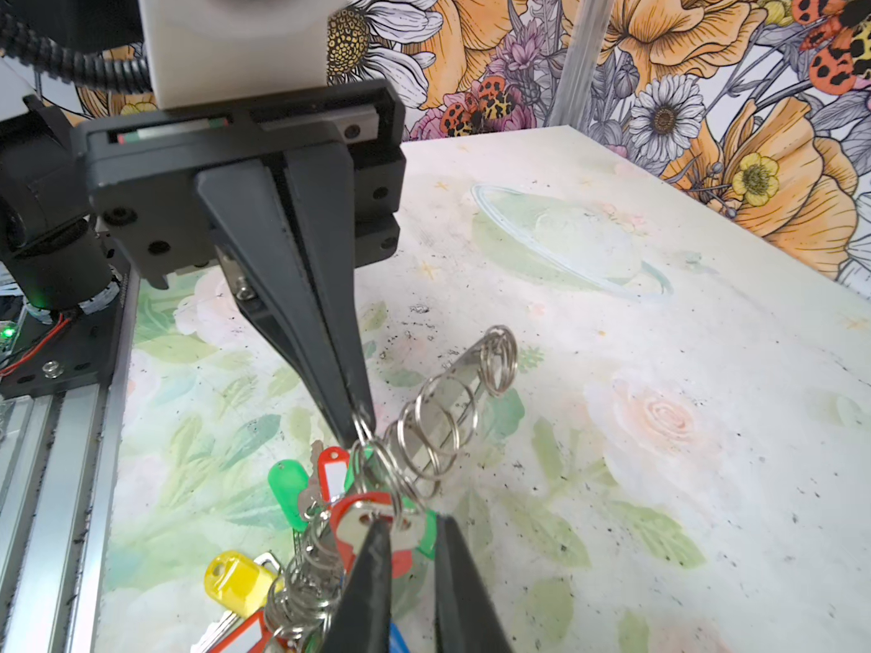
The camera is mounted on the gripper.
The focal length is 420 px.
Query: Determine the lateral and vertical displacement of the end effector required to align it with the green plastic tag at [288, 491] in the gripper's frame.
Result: Go 72 mm to the left and 122 mm down.
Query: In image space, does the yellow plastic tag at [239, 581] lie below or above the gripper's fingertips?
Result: The yellow plastic tag at [239, 581] appears below the gripper's fingertips in the image.
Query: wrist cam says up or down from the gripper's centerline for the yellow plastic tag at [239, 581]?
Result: Nudge it down.
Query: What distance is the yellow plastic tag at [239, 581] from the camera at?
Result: About 218 mm.
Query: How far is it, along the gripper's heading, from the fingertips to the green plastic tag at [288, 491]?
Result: Approx. 117 mm.
